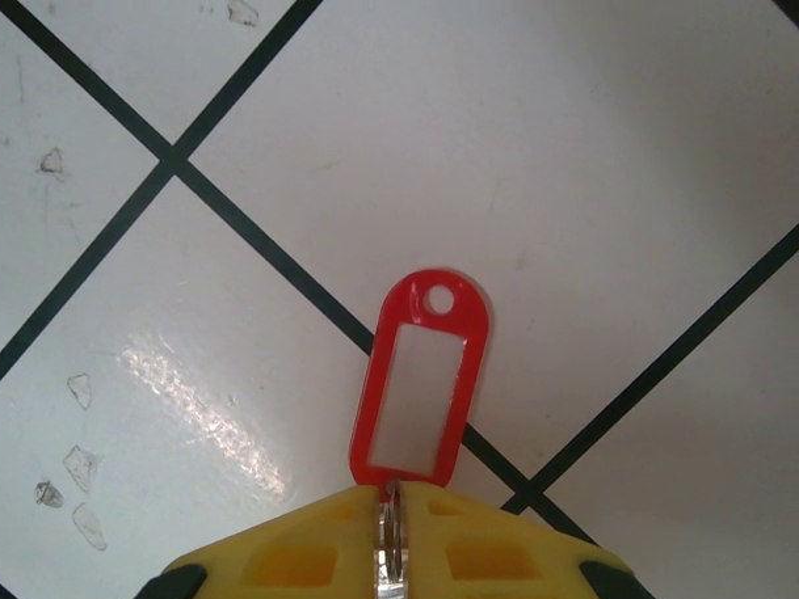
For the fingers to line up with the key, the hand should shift 0.006 m right.
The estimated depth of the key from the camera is 0.106 m.
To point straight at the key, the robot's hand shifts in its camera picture up.
